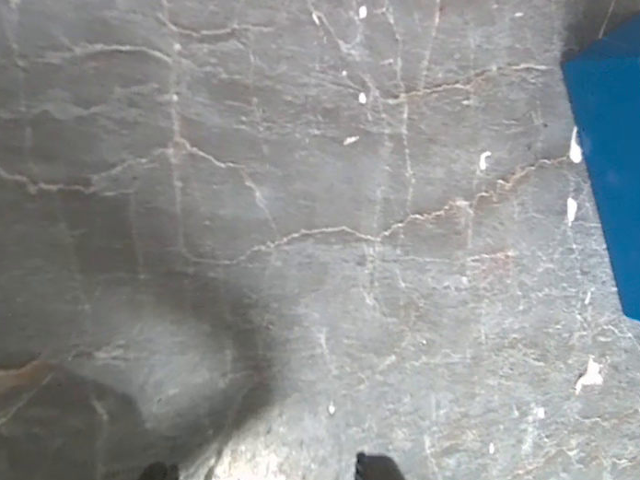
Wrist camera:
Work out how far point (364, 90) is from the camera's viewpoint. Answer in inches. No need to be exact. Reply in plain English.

From where the picture was taken, point (364, 90) is about 4 inches away.

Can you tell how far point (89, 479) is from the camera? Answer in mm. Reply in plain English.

Along the camera's viewing axis, point (89, 479) is 98 millimeters out.

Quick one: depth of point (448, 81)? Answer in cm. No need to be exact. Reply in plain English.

The camera sees point (448, 81) at a depth of 12 centimeters.

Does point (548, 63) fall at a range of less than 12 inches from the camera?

yep

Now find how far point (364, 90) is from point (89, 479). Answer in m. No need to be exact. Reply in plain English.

As the crow flies, point (89, 479) to point (364, 90) is 0.08 meters.

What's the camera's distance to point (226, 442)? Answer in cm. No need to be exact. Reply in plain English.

Point (226, 442) lies at roughly 11 centimeters from the camera.

